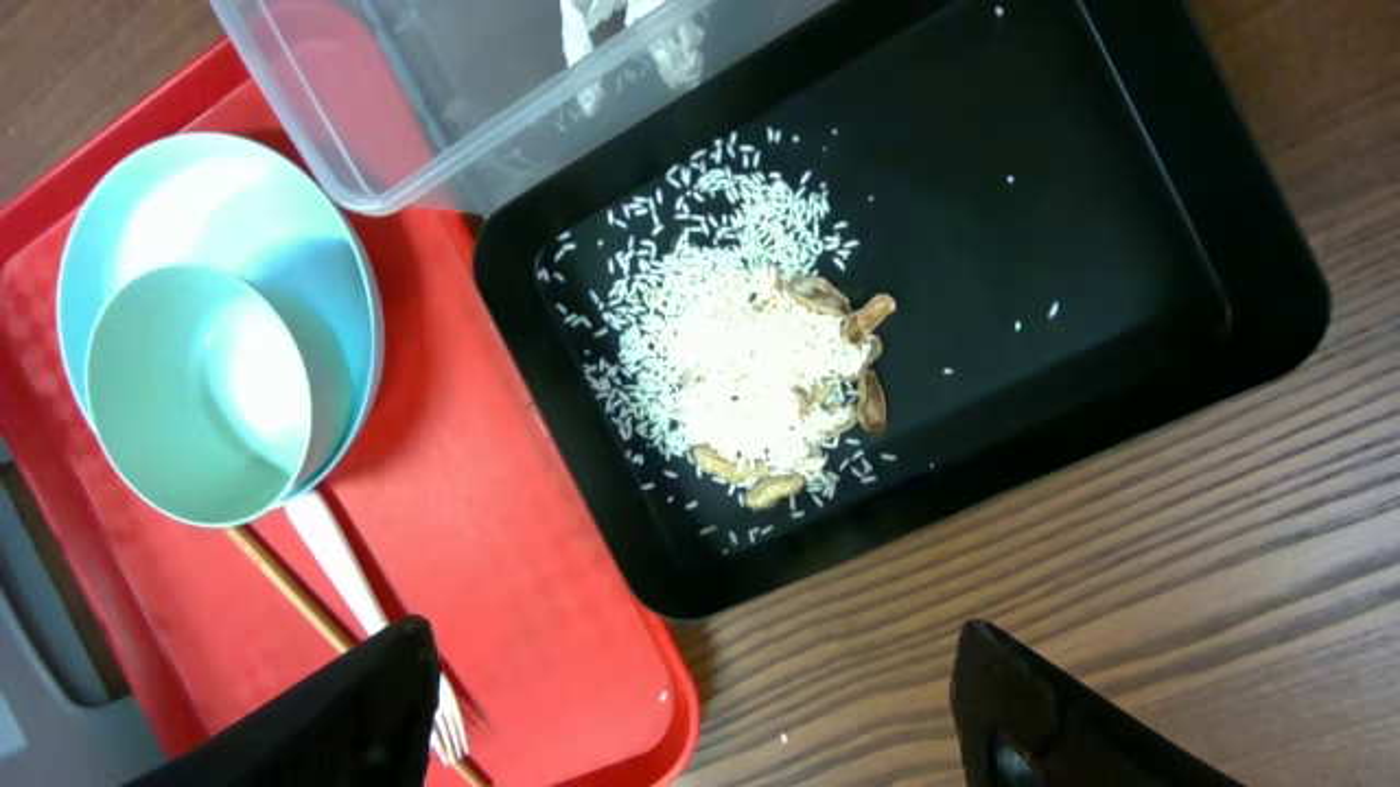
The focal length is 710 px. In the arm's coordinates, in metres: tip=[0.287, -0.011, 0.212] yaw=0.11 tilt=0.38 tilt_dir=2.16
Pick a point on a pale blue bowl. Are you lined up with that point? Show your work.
Pale blue bowl: pixel (206, 204)
Going straight down, the gripper lands at: (786, 429)
Error right in the picture ≈ -0.288 m
Error up in the picture ≈ 0.102 m
Picture right, in the arm's axes = (cos(yaw), sin(yaw)) = (cos(0.11), sin(0.11)) = (0.994, 0.110)
Picture up, in the arm's axes = (-sin(yaw), cos(yaw)) = (-0.110, 0.994)
Move = error right × picture right + error up × picture up = -0.288 × (0.994, 0.110) + 0.102 × (-0.110, 0.994) = (-0.297, 0.070) m
New position = tip + move = (0.287, -0.011) + (-0.297, 0.070) = (-0.010, 0.059) m
Distance to move = √((-0.297)² + 0.070²) = 0.305 m
Lined up (within 0.02 m)? 0.305 ≥ 0.02, so no
